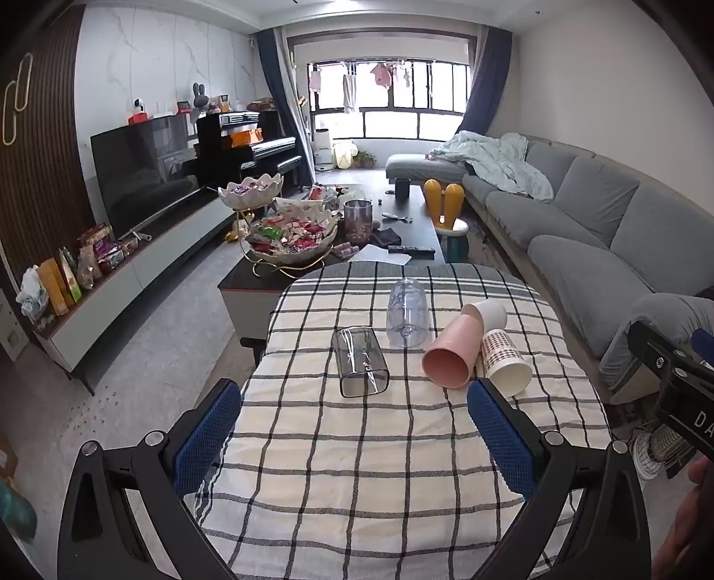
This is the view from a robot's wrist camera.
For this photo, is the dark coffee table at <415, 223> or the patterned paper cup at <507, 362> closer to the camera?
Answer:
It's the patterned paper cup.
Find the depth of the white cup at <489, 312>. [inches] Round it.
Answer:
I'd estimate 16 inches.
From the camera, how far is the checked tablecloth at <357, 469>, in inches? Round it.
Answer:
The camera is 11 inches from the checked tablecloth at <357, 469>.
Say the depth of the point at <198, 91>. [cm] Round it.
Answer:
162 centimeters, roughly.
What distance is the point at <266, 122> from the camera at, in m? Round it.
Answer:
The camera is 2.82 meters from the point at <266, 122>.
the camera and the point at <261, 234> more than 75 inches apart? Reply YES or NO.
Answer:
NO
